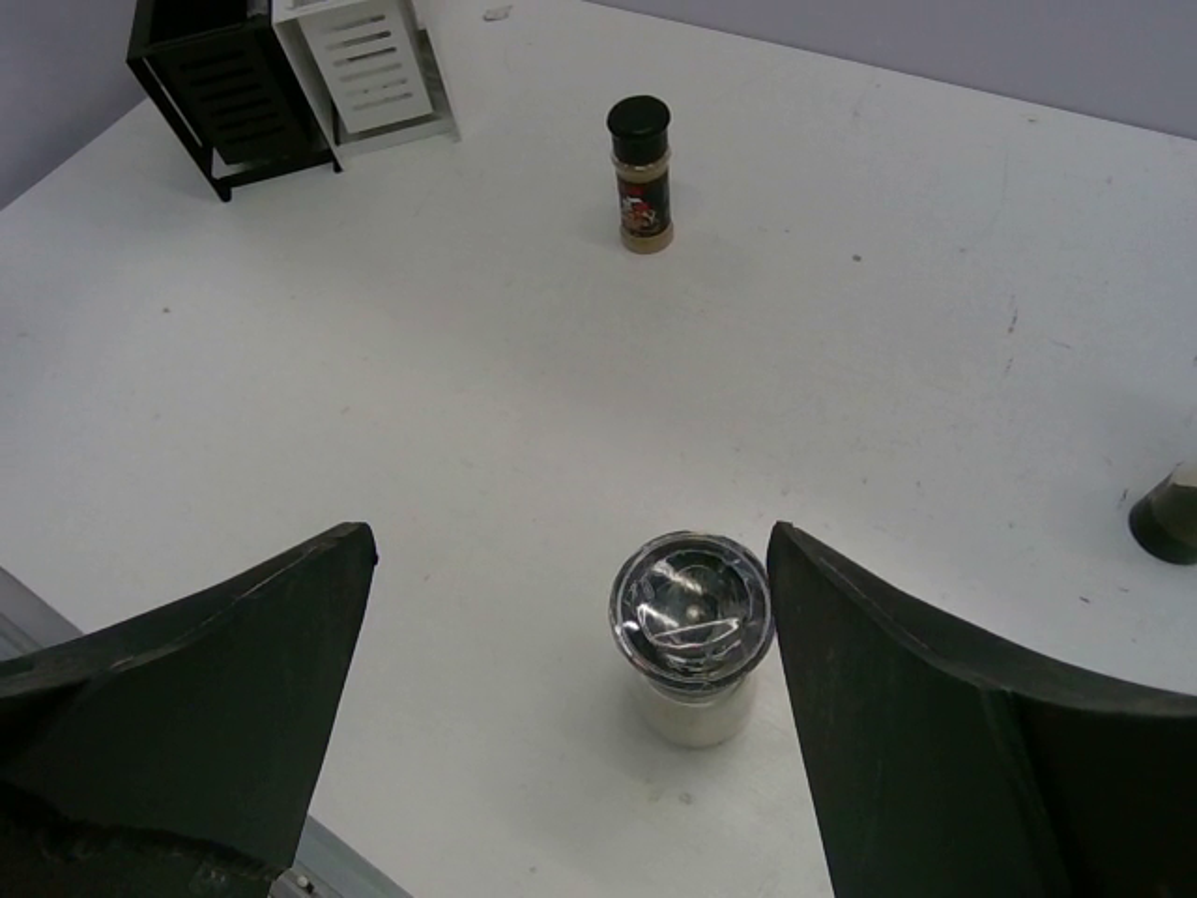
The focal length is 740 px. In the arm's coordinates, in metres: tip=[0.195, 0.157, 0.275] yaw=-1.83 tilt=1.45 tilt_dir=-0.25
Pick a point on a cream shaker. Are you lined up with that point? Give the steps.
Cream shaker: at (691, 607)
Where the gripper would land if lowered straight down: (649, 765)
Gap right in the image ~ 0.025 m
Gap up in the image ~ 0.036 m
Image right, in the arm's axes = (cos(yaw), sin(yaw)) = (cos(-1.83), sin(-1.83)) = (-0.256, -0.967)
Image up, in the arm's axes = (-sin(yaw), cos(yaw)) = (0.967, -0.256)
Move = gap right * image right + gap up * image up = 0.025 * (-0.256, -0.967) + 0.036 * (0.967, -0.256) = (0.028, -0.033) m
Goal = tip + move = (0.195, 0.157) + (0.028, -0.033) = (0.223, 0.124) m
Distance to move = sqrt(0.028**2 + (-0.033)**2) = 0.043 m
Lined up (within 0.02 m)? 0.043 >= 0.02, so no
